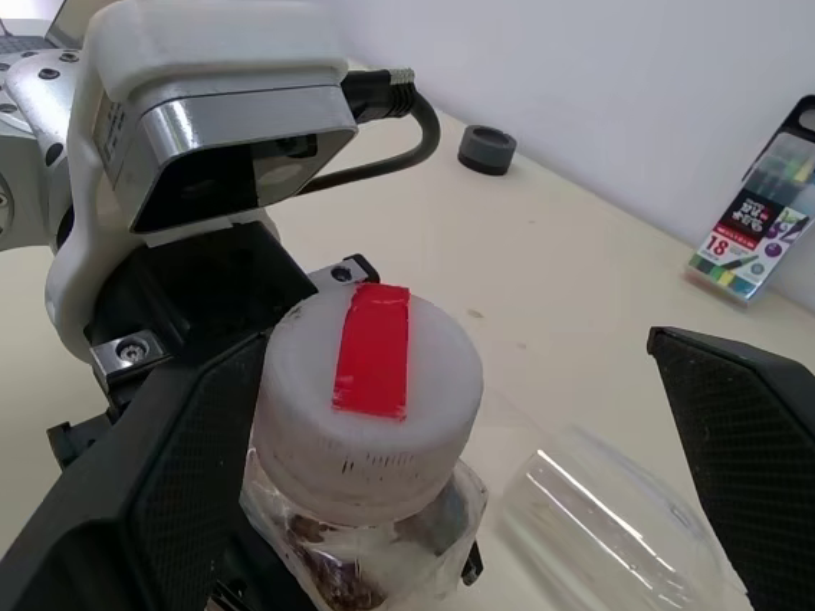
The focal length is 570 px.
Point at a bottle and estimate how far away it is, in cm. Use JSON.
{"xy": [364, 499], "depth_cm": 9.8}
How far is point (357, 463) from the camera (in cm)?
9.2
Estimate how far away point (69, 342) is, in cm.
15.8
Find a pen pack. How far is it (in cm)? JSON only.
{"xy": [811, 161], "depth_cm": 52.6}
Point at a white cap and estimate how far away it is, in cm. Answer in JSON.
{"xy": [351, 467], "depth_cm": 9.3}
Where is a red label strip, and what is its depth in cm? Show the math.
Position in the image: (371, 377)
Edge pixels: (342, 347), (407, 354)
Apparent size = √((407 − 342)² + (354 − 347)²) = 65 px
Real size ≈ 1.2 cm
Distance = focal length × real size / apparent size = 570 × 1.2 / 65 = 10.5 cm
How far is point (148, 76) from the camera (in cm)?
9.1
